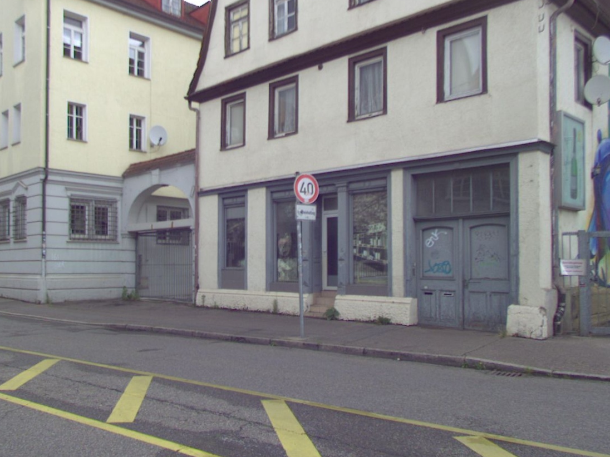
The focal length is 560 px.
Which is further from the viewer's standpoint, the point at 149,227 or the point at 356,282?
the point at 149,227

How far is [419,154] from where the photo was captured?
1282 cm

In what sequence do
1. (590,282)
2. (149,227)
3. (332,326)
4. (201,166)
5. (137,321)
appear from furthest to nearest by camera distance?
(149,227) > (201,166) > (137,321) > (332,326) > (590,282)

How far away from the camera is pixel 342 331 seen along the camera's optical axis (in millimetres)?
11949

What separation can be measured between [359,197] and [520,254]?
3.97 meters

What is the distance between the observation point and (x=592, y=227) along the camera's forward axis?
43.6 feet

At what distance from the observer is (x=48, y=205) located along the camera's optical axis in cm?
1818

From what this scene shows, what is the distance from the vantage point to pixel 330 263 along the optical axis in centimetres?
1507

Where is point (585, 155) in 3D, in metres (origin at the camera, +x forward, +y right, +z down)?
(12.64, 5.76, -1.45)

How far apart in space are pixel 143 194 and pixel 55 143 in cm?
348

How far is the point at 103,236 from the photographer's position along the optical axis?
65.0ft

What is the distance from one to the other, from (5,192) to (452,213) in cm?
1591

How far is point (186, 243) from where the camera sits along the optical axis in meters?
22.7

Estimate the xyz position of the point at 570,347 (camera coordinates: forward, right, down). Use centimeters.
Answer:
(1009, 445, 198)

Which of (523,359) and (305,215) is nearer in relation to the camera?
(523,359)

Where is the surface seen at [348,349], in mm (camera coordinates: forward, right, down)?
(9903, 744, 2074)

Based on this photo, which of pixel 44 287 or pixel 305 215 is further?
pixel 44 287

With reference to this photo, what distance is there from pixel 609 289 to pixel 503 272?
3.48 m

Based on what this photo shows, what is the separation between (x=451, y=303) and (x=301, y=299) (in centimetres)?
383

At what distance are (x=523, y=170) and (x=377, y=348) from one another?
4560mm

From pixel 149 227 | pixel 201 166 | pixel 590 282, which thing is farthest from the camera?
pixel 149 227

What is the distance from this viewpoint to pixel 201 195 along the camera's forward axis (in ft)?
56.5

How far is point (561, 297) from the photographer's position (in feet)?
37.5
